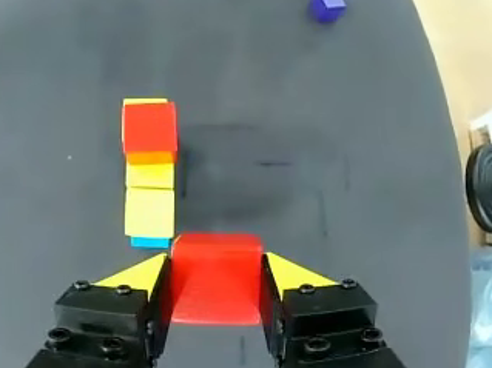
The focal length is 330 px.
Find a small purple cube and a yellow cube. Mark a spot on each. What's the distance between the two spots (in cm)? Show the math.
Small purple cube: pixel (329, 5), depth ≈ 35.5 cm
Yellow cube: pixel (150, 213), depth ≈ 19.2 cm
Offset in the image plane ≈ 26.7 cm
Depth offset = 35.5 - 19.2 = 16.3 cm
Straight-line distance = sqrt(offset in the image plane^2 + depth offset^2) = sqrt(26.7^2 + 16.3^2) = 31.3 cm
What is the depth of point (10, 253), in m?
0.24
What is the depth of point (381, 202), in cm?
31.4
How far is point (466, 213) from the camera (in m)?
0.33
